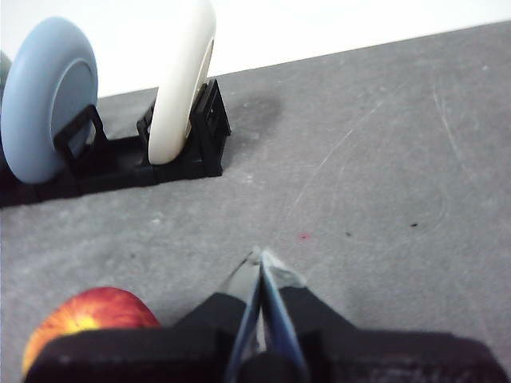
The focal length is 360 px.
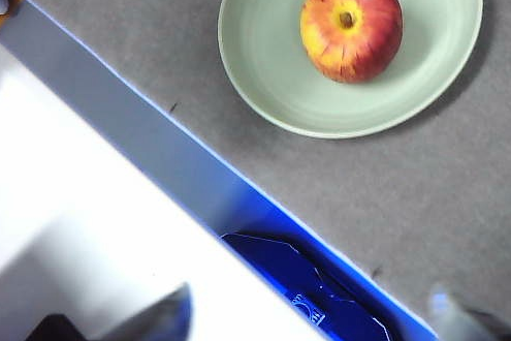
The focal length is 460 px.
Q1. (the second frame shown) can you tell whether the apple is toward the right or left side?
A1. right

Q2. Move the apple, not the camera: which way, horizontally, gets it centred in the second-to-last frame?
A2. right

